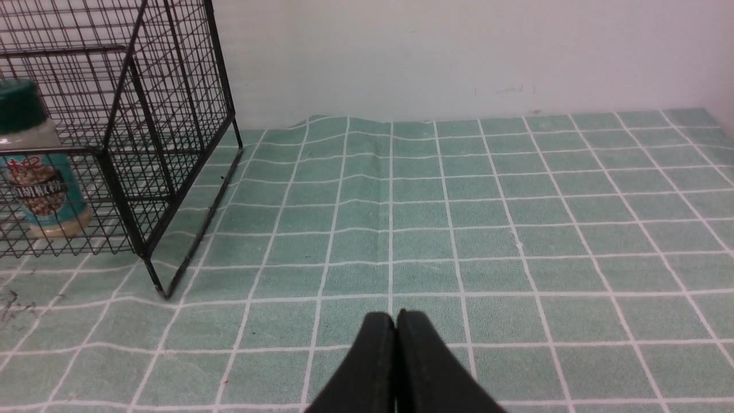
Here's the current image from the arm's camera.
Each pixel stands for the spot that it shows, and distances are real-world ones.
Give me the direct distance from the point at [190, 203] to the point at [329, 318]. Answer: 20.3 cm
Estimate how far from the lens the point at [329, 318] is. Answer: 34.2 cm
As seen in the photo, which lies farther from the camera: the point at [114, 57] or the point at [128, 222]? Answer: The point at [114, 57]
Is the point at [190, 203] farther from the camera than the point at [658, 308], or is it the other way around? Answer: The point at [190, 203]
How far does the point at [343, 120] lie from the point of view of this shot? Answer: 58.3 cm
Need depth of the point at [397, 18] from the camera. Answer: 52.2 cm
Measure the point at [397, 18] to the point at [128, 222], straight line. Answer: 33.3 cm
